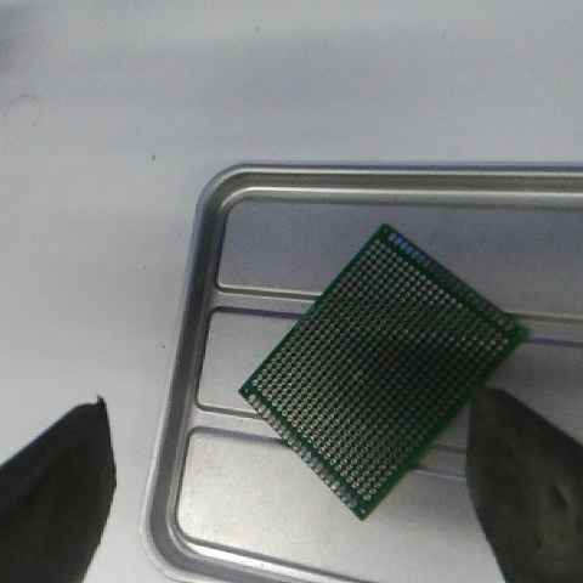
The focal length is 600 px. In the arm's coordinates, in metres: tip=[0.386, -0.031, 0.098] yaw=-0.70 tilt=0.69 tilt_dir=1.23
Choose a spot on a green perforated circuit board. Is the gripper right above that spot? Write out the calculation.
Green perforated circuit board: at (385, 364)
Where the gripper would land: (367, 444)
Error right in the picture ≈ 0.008 m
Error up in the picture ≈ 0.025 m
Picture right, in the arm's axes = (cos(yaw), sin(yaw)) = (cos(-0.70), sin(-0.70)) = (0.765, -0.644)
Picture up, in the arm's axes = (-sin(yaw), cos(yaw)) = (0.644, 0.765)
Move = error right × picture right + error up × picture up = 0.008 × (0.765, -0.644) + 0.025 × (0.644, 0.765) = (0.022, 0.014) m
Target = tip + move = (0.386, -0.031) + (0.022, 0.014) = (0.408, -0.017) m
Distance to move = √(0.022² + 0.014²) = 0.026 m
Lined up (within 0.02 m)? 0.026 ≥ 0.02, so no
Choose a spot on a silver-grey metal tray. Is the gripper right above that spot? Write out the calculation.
Silver-grey metal tray: at (186, 402)
Where the gripper would land: (367, 444)
Error right in the picture ≈ -0.066 m
Error up in the picture ≈ 0.016 m
Picture right, in the arm's axes = (cos(yaw), sin(yaw)) = (cos(-0.70), sin(-0.70)) = (0.765, -0.644)
Picture up, in the arm's axes = (-sin(yaw), cos(yaw)) = (0.644, 0.765)
Move = error right × picture right + error up × picture up = -0.066 × (0.765, -0.644) + 0.016 × (0.644, 0.765) = (-0.040, 0.055) m
Target = tip + move = (0.386, -0.031) + (-0.040, 0.055) = (0.346, 0.024) m
Distance to move = √((-0.040)² + 0.055²) = 0.068 m
Lined up (within 0.02 m)? 0.068 ≥ 0.02, so no
